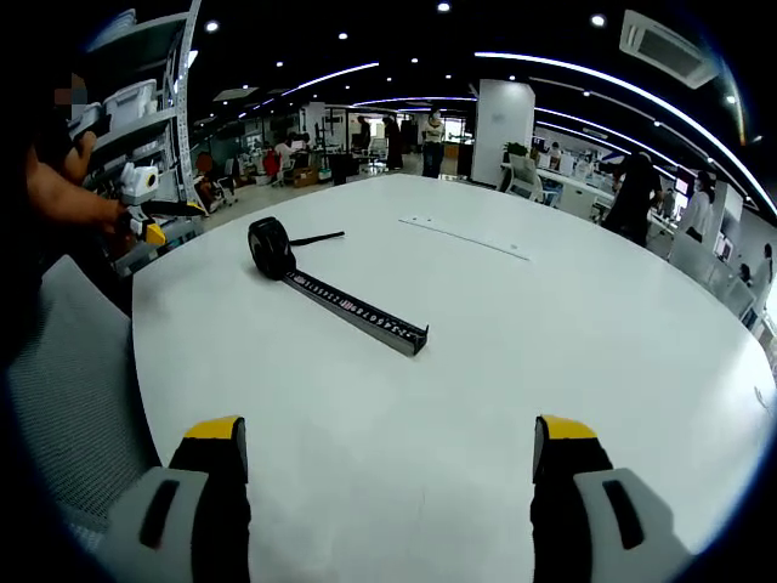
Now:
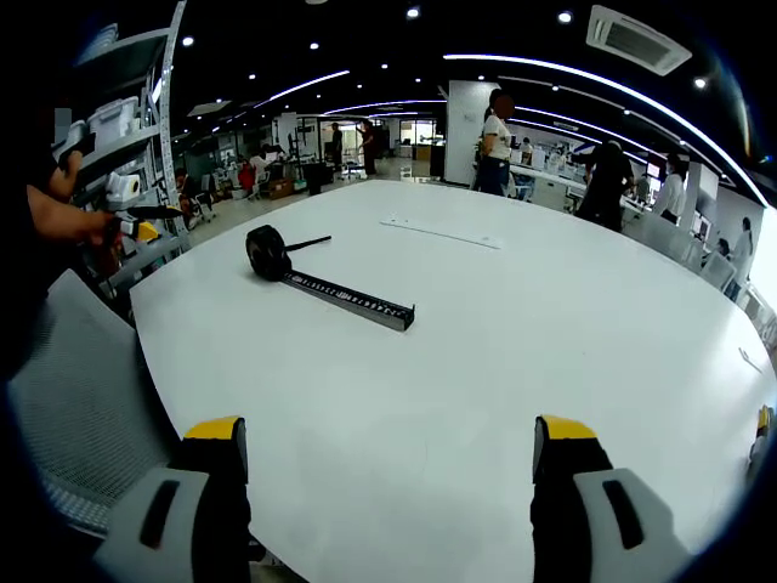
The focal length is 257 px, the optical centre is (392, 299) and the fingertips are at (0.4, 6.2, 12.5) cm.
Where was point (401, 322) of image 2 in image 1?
[411, 344]
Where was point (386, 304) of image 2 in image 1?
[395, 321]
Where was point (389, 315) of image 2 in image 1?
[397, 335]
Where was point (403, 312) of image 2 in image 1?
[414, 334]
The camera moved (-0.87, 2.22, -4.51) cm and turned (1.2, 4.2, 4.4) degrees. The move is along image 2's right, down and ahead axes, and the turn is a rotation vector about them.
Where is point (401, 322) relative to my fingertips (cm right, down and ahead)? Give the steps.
In image 1: (411, 344)
Lens distortion: small
Corrected for the turn = (411, 344) rotated by (-1.2, -4.2, -4.4) degrees = (396, 349)
Shift in y = 349 - 322 = 27 px
Pixels from centre = 349 - 299 = 50 px
Depth = (focal length × move down - pixels from centre × move ahead) / shift = (257 × 2.22 - 50 × (-4.51)) / 27 = (570.54 - (-225.5)) / 27 = 796.04 / 27 = 29.5 cm
Right of the camera = (x - centre x) × depth / focal length = (401 - 392) × 29.5 / 257 = 1.0 cm
Down from the camera = (y - centre y) × depth / focal length = (322 - 299) × 29.5 / 257 = 2.6 cm
Offset = (right, down, depth) - fingertips = (1.0, 2.6, 29.5) - (0.4, 6.2, 12.5) = (0.6, -3.6, 17.0) cm
Between the fingers? no
